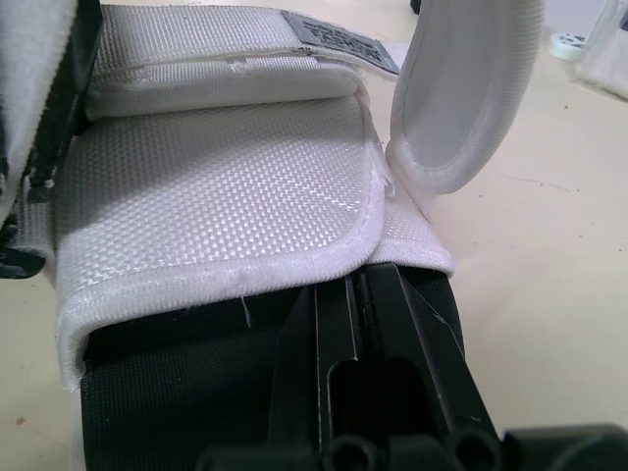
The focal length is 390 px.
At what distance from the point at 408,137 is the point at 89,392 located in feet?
0.333

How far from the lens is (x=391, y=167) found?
114 mm

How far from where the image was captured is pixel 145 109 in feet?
0.278

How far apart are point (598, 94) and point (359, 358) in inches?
13.51

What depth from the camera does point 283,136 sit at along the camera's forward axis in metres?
0.098

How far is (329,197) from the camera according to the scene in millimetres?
90

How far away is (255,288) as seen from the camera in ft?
0.244

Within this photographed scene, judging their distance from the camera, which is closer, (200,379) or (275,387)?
(275,387)

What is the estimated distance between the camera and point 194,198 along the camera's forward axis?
0.264 ft

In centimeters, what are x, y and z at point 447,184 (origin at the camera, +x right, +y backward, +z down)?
(3.4, -9.9, -1.3)

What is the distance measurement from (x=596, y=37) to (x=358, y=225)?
0.423 metres

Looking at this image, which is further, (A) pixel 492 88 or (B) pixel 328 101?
(B) pixel 328 101

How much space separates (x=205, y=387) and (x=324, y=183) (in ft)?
0.179

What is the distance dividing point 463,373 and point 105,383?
7.4 cm

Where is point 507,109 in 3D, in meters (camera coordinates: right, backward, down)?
(0.035, -0.070, -0.023)

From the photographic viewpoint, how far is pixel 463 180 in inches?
3.67

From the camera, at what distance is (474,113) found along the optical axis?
79 mm

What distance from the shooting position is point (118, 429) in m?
0.081

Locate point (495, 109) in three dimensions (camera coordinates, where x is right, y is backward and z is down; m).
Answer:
(0.034, -0.072, -0.024)

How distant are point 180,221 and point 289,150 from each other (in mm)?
34

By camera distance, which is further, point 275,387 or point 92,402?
point 92,402
